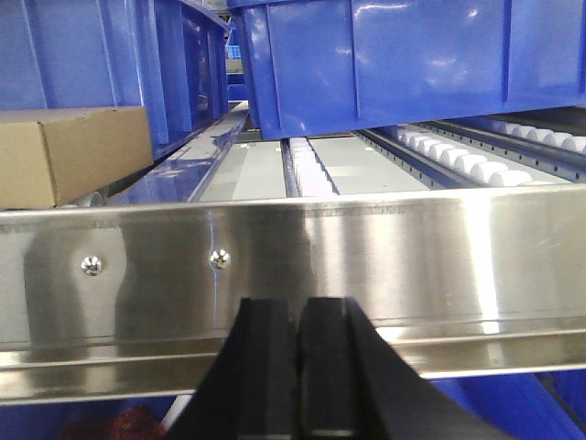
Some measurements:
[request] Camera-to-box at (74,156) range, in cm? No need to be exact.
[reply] 31 cm
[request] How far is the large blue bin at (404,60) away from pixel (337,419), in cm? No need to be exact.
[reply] 57 cm
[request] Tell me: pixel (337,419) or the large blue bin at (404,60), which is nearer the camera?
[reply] pixel (337,419)
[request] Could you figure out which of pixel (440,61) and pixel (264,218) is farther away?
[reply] pixel (440,61)
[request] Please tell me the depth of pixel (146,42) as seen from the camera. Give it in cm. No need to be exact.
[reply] 43 cm
